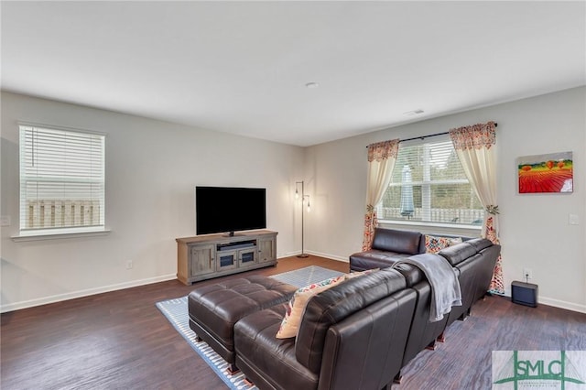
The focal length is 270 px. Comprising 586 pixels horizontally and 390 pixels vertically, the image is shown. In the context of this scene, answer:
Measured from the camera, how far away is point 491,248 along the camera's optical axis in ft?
10.2

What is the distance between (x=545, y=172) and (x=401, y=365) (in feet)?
10.5

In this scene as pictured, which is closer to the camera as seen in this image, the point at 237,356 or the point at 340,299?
the point at 340,299

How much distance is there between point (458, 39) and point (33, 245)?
5136 mm

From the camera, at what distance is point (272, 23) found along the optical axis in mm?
1979

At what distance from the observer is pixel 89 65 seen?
8.41ft

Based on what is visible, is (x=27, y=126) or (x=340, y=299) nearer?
(x=340, y=299)

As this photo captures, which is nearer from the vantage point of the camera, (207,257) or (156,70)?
(156,70)

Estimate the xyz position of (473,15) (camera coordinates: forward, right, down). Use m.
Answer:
(1.89, 1.28, -1.28)

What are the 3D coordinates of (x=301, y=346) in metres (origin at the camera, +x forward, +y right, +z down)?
(1.37, 0.04, 0.78)

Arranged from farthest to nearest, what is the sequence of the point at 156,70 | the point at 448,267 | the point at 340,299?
the point at 156,70, the point at 448,267, the point at 340,299

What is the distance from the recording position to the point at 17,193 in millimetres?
3277

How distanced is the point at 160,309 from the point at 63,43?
2.85 m

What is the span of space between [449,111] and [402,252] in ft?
7.45

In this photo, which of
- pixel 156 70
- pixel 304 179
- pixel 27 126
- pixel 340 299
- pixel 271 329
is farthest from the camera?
pixel 304 179

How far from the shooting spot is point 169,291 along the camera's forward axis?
387 cm

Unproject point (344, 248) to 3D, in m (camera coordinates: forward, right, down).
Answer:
(5.64, 1.10, 1.14)

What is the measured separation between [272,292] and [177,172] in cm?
299

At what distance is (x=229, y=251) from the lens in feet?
15.1

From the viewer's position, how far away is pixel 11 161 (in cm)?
324

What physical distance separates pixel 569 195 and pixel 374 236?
8.35 ft

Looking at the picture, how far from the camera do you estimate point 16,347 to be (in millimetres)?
2424

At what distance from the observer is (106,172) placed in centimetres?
387
